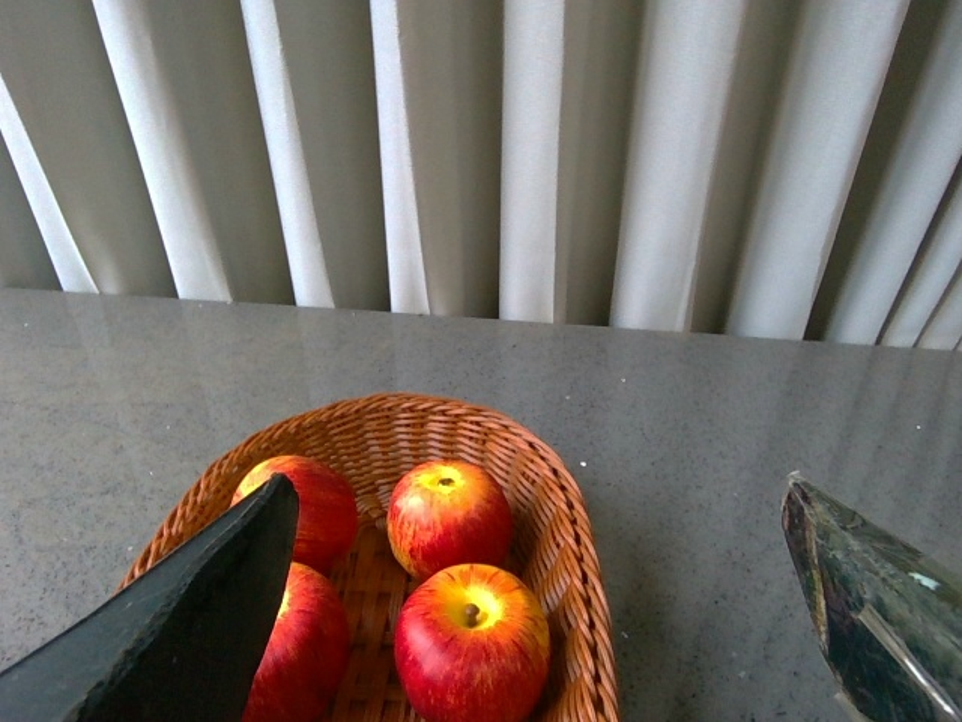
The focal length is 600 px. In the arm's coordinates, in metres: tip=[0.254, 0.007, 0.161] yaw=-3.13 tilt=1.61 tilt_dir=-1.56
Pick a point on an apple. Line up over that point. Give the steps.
Apple: pixel (448, 512)
Going straight down, the gripper lands: below the image
Offset right in the image ≈ -0.022 m
Offset up in the image ≈ 0.170 m
Image right, in the arm's axes = (cos(yaw), sin(yaw)) = (cos(-3.13), sin(-3.13)) = (-1.000, -0.012)
Image up, in the arm's axes = (-sin(yaw), cos(yaw)) = (0.012, -1.000)
Move = offset right × image right + offset up × image up = -0.022 × (-1.000, -0.012) + 0.170 × (0.012, -1.000) = (0.024, -0.170) m
Target = tip + move = (0.254, 0.007) + (0.024, -0.170) = (0.278, -0.163) m
Length of the move = √(0.024² + (-0.170)²) = 0.172 m
Lined up already (within 0.02 m)? 0.172 ≥ 0.02, so no
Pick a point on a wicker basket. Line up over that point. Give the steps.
Wicker basket: pixel (372, 436)
Going straight down, the gripper lands: below the image
Offset right in the image ≈ -0.082 m
Offset up in the image ≈ 0.276 m
Image right, in the arm's axes = (cos(yaw), sin(yaw)) = (cos(-3.13), sin(-3.13)) = (-1.000, -0.012)
Image up, in the arm's axes = (-sin(yaw), cos(yaw)) = (0.012, -1.000)
Move = offset right × image right + offset up × image up = -0.082 × (-1.000, -0.012) + 0.276 × (0.012, -1.000) = (0.085, -0.275) m
Target = tip + move = (0.254, 0.007) + (0.085, -0.275) = (0.339, -0.268) m
Length of the move = √(0.085² + (-0.275)²) = 0.288 m
Lined up already (within 0.02 m)? 0.288 ≥ 0.02, so no
